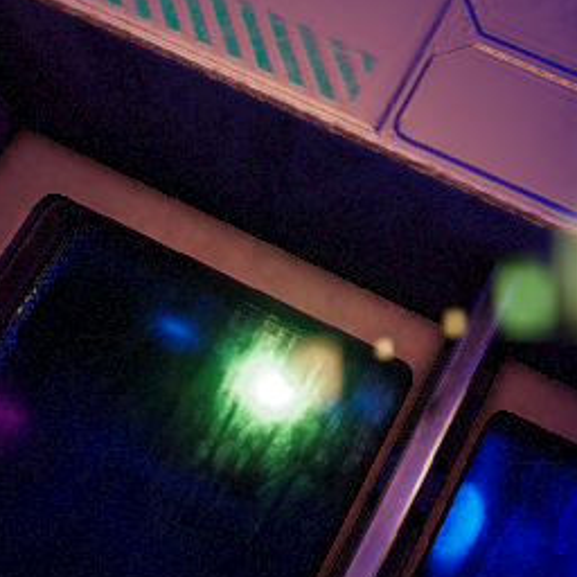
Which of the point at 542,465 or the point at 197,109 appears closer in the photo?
the point at 197,109

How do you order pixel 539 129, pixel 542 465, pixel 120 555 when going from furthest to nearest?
pixel 120 555, pixel 542 465, pixel 539 129

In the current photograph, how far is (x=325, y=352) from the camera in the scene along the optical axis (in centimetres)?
214

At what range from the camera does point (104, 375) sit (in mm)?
2239

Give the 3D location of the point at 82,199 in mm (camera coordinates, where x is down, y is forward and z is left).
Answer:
(-243, 2227, 562)

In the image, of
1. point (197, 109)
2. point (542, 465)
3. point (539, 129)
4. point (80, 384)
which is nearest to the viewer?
point (539, 129)

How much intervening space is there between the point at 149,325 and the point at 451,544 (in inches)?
43.1

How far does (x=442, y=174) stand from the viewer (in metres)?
1.49

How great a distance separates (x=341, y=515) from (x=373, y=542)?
586mm

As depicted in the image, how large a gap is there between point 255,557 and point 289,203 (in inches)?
38.2

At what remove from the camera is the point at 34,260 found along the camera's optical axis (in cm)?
232

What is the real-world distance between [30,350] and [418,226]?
128cm

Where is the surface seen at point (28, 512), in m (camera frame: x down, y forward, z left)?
(0.64, 2.15, 0.71)

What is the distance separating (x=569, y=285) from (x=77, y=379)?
145 cm

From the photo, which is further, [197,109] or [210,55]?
[197,109]

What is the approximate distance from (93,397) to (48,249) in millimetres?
480

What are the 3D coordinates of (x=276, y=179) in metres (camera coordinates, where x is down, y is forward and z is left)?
(-0.26, 1.82, 0.01)

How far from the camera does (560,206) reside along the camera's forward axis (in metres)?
1.42

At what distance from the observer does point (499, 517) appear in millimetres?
1905

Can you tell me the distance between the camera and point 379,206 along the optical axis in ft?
5.49

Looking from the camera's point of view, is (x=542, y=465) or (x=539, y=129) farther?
(x=542, y=465)

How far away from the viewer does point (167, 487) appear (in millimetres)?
2100

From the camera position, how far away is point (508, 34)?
1.56 meters
